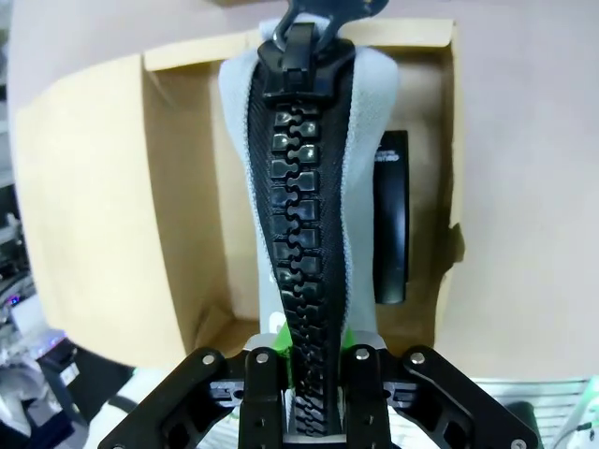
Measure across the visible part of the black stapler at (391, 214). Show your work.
Actual size ≈ 11.2 cm
Edge pixels: (391, 131), (391, 303)
Size in the image = 303 - 131 = 172 px
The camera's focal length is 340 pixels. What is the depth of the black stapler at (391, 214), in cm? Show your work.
Distance = focal length * actual size / size in the image = 340 * 11.2 / 172 = 22.1 cm
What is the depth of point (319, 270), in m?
0.095
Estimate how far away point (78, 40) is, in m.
0.278
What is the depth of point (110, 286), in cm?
24.6
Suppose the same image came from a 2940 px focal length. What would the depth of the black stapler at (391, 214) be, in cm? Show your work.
Distance = focal length * actual size / size in the image = 2940 * 11.2 / 172 = 191.4 cm
